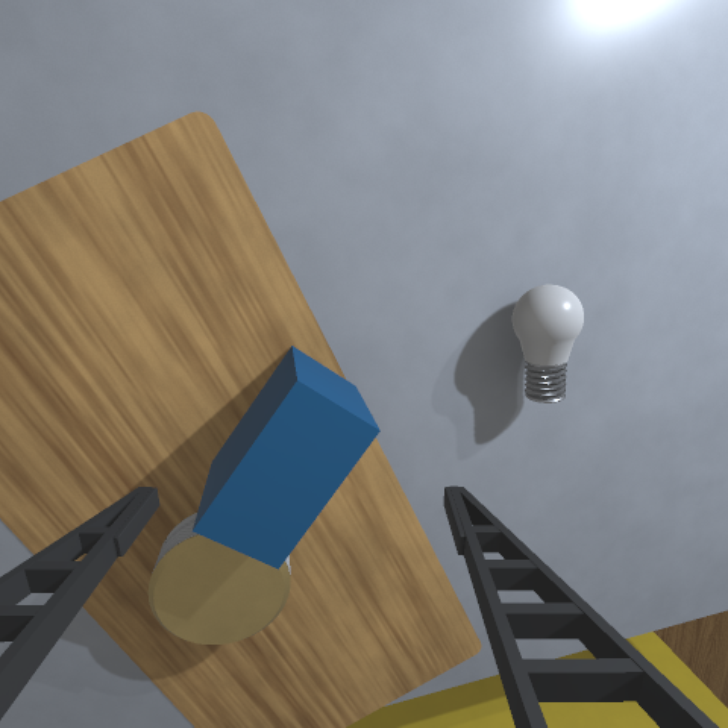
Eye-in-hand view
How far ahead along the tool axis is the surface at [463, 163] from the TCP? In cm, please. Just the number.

16.8

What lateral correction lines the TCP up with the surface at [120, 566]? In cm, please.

left by 14.1

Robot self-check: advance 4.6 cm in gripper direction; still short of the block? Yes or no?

yes

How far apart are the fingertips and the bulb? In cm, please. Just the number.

18.9

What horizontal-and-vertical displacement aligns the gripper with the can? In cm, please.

left by 7.1; down by 13.1

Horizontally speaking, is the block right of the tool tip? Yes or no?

no

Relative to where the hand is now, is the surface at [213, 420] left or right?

left

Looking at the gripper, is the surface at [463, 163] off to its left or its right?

right

